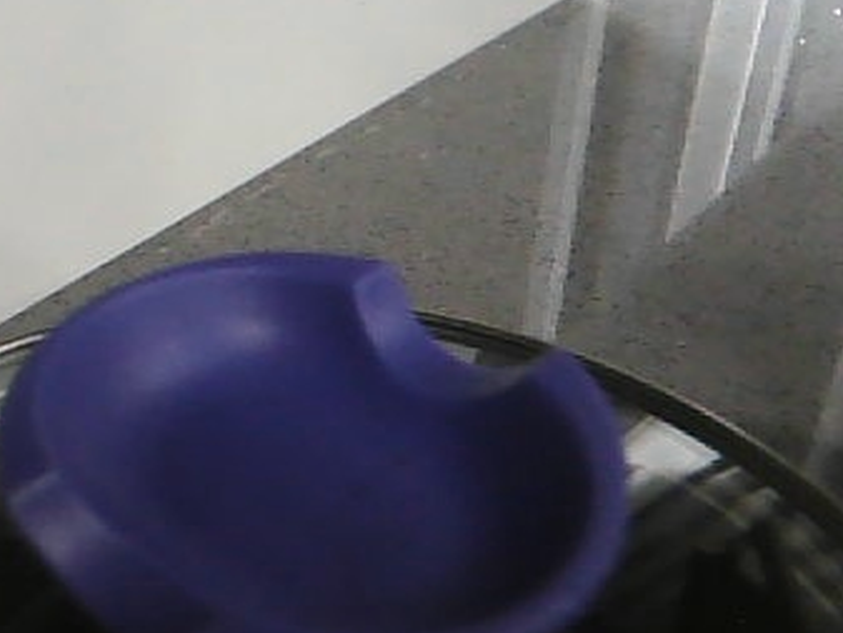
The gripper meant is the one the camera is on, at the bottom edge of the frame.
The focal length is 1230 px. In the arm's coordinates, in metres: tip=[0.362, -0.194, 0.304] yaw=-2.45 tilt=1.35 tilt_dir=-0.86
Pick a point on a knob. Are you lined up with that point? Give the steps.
Knob: pixel (323, 474)
Spot straight below the gripper: (242, 626)
Error right in the image ≈ 0.009 m
Error up in the image ≈ 0.019 m
Image right, in the arm's axes = (cos(yaw), sin(yaw)) = (cos(-2.45), sin(-2.45)) = (-0.770, -0.638)
Image up, in the arm's axes = (-sin(yaw), cos(yaw)) = (0.638, -0.770)
Move = error right × image right + error up × image up = 0.009 × (-0.770, -0.638) + 0.019 × (0.638, -0.770) = (0.005, -0.020) m
New position = tip + move = (0.362, -0.194) + (0.005, -0.020) = (0.367, -0.214) m
Length of the move = √(0.005² + (-0.020)²) = 0.021 m
Lined up (within 0.02 m)? 0.021 ≥ 0.02, so no
